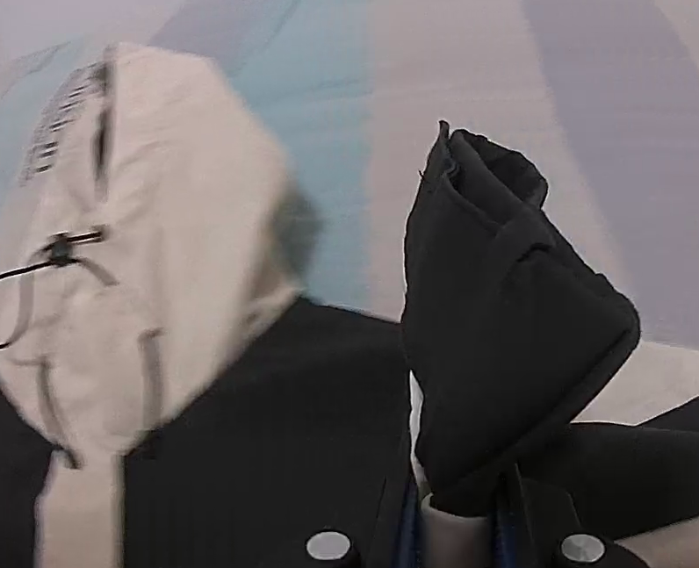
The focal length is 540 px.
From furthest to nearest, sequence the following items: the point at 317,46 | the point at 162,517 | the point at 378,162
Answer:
the point at 317,46
the point at 378,162
the point at 162,517

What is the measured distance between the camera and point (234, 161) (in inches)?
10.31

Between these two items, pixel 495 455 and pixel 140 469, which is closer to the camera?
pixel 495 455

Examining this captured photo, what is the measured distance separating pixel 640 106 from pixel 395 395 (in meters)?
0.271

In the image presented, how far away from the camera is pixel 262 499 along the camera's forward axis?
0.226m

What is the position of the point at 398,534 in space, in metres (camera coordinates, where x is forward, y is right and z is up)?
(0.082, 0.007, -0.041)

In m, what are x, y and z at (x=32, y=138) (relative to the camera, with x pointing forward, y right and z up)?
(0.547, -0.388, 0.173)

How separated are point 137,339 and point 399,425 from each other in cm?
14.1

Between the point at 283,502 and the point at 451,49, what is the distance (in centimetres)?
37.9

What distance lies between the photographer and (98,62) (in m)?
0.600

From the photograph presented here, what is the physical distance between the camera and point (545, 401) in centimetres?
8.7

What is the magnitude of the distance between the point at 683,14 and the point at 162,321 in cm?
51.8

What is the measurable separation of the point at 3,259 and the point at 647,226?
52.8cm

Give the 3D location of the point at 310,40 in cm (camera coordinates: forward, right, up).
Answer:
(49.5, -4.7, 24.0)

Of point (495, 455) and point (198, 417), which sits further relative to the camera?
point (198, 417)

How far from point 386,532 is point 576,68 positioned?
400 mm

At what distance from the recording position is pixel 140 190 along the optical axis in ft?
0.891

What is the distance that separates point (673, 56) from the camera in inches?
14.27

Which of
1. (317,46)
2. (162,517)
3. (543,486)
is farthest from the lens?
(317,46)

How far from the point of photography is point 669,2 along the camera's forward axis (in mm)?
417

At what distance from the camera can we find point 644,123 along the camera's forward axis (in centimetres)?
31.4

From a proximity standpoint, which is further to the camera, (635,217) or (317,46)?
(317,46)

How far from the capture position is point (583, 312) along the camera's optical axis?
3.32 inches
